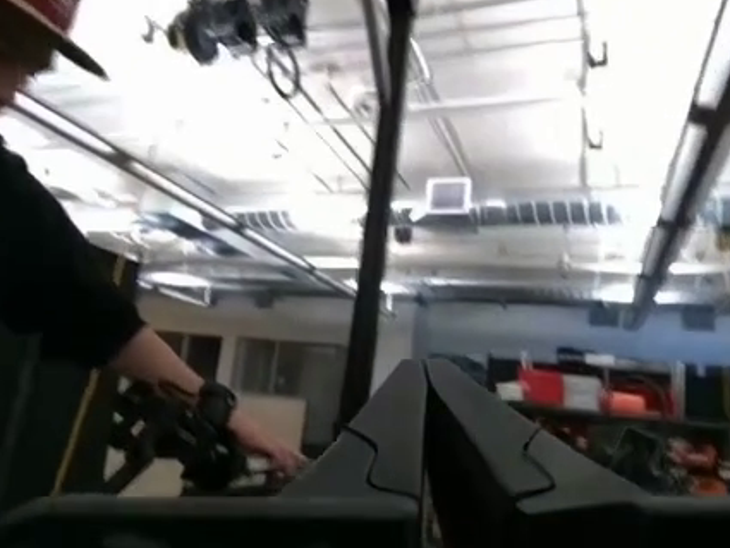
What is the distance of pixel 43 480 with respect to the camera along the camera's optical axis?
7.633 feet

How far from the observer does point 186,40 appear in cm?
294.3

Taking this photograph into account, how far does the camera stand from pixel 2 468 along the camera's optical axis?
219.7cm

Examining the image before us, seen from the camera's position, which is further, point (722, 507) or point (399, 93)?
point (399, 93)

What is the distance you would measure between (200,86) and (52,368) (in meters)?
1.94

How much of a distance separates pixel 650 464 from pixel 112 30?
3.48 meters

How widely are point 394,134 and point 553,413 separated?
1.71m

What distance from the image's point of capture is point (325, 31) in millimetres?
3037

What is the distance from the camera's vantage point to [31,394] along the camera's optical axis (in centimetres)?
230.7

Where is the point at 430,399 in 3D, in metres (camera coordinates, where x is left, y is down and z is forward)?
(-0.010, 0.020, 0.088)

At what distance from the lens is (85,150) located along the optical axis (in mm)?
3059

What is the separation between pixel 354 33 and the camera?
3.00m

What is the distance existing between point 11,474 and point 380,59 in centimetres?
227.7

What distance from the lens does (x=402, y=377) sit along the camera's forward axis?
9.5cm

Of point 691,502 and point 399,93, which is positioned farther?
point 399,93

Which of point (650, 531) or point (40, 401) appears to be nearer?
point (650, 531)

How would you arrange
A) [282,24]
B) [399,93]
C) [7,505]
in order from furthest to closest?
1. [282,24]
2. [7,505]
3. [399,93]

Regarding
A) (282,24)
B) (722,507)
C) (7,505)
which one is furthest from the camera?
(282,24)

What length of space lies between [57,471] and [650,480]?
8.215 feet

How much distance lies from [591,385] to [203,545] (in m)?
2.50

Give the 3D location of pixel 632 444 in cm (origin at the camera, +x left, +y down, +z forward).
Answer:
(-30.8, 19.6, 63.2)

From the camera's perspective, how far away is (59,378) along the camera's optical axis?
7.891 ft

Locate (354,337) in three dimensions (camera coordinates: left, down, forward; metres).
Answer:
(0.016, 0.098, 0.860)
